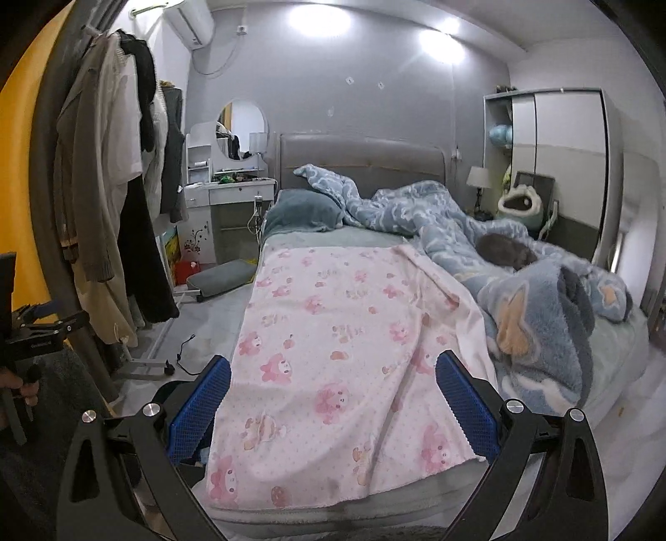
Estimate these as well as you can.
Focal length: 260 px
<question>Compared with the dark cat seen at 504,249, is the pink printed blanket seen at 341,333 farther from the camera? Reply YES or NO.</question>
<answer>NO</answer>
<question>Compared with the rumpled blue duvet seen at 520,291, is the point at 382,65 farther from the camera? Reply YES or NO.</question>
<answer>YES</answer>
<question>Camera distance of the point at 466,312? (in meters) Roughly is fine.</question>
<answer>About 0.43 m</answer>
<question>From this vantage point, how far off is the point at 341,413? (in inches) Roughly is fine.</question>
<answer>About 11 in</answer>
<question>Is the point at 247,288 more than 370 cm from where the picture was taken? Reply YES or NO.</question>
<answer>NO</answer>
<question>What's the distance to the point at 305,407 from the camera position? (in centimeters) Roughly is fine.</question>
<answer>About 29 cm</answer>
